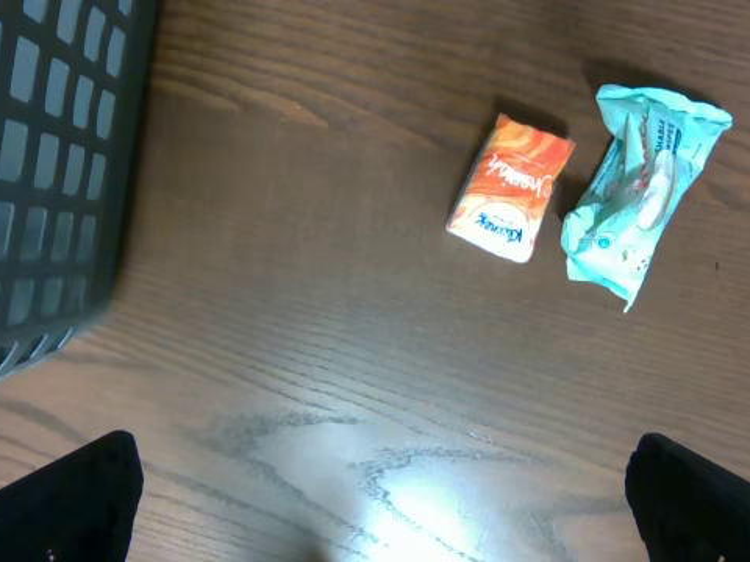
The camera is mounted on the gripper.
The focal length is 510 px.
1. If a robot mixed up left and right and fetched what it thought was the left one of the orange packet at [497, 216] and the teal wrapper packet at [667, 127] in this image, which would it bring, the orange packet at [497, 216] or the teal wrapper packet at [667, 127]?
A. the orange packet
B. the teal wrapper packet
B
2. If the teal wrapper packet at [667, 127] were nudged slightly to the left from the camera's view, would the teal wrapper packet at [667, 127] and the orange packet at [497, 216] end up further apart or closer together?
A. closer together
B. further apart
A
